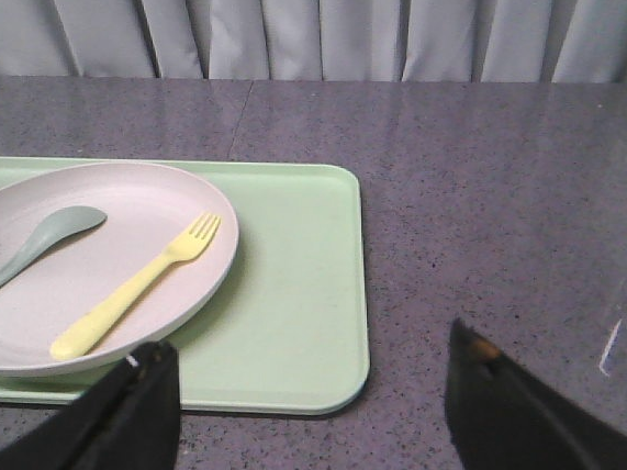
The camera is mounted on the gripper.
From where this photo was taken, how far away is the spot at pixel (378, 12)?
25.4 in
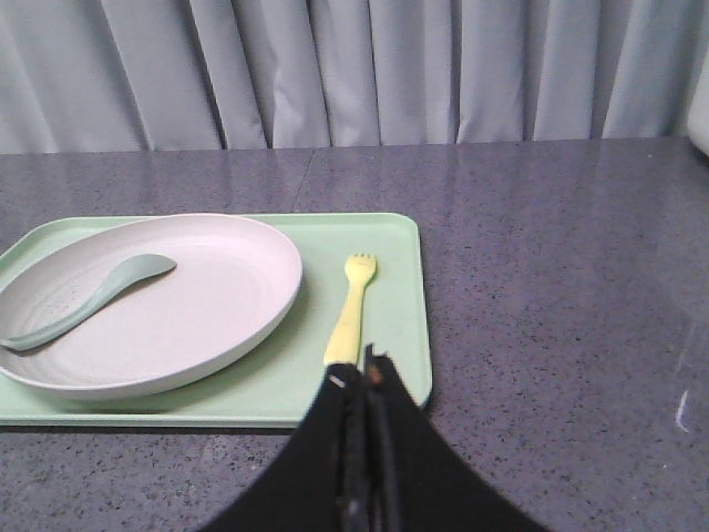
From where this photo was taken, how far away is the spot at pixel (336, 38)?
26.6 in
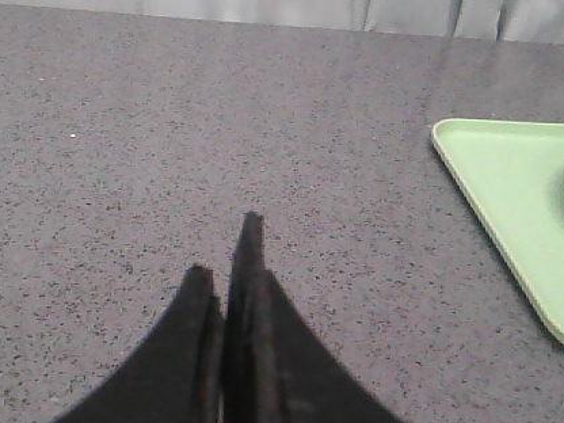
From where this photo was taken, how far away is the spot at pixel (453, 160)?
20.8 in
